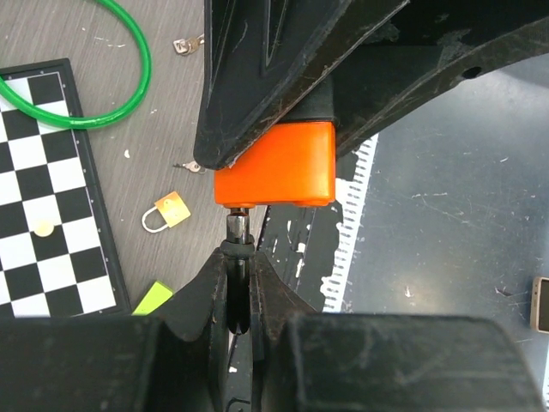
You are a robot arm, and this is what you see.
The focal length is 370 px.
> Which is the more faraway one, the lock at x=280, y=167 or pixel x=374, y=300? Answer in a sentence.
Between the lock at x=280, y=167 and pixel x=374, y=300, the object deeper in the scene is pixel x=374, y=300.
> For this image, is the camera closer to pixel x=333, y=236 or not, when compared with pixel x=44, y=183?
no
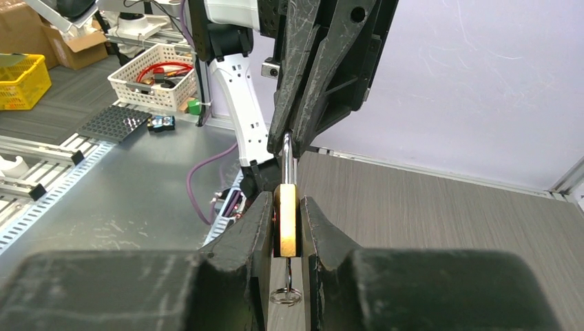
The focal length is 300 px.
> Which is the more faraway one, pixel x=2, y=199 or the shackle at x=287, y=158? Answer in a sentence.
Between pixel x=2, y=199 and the shackle at x=287, y=158, the object deeper in the scene is pixel x=2, y=199.
> For this image, is the camera closer to pixel x=193, y=187 or not, when compared with pixel x=381, y=135?
yes
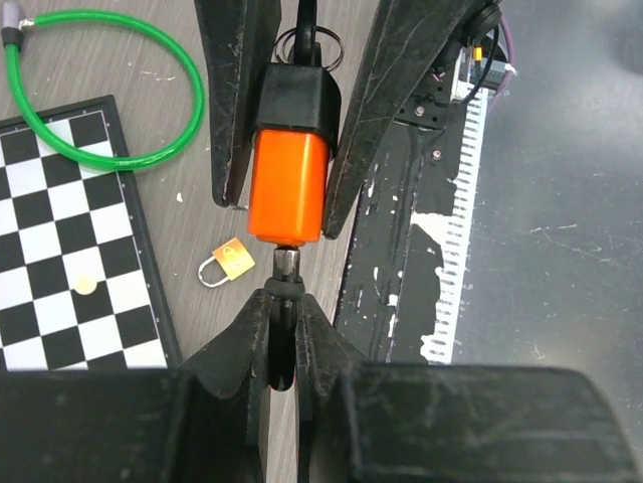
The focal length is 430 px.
> Which is the more faraway one, the metal stub at x=287, y=261 or pixel x=56, y=65? Answer in a sentence.
Between the metal stub at x=287, y=261 and pixel x=56, y=65, the object deeper in the scene is pixel x=56, y=65.
> For this image, is the camera closer to pixel x=38, y=248 or not, when compared with pixel x=591, y=348?
yes
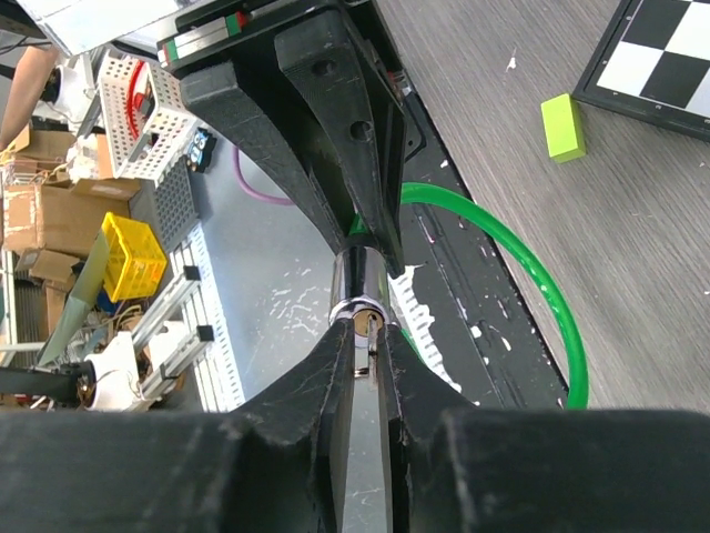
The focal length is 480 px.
> Which is the more faraway one, the table at x=657, y=278 or the cylinder at x=357, y=283? Answer in a sentence.
Between the table at x=657, y=278 and the cylinder at x=357, y=283, the object deeper in the scene is the table.
> For this image, is the camera closer to pixel x=477, y=110 or not, when compared with the lime block at x=564, y=126?
no
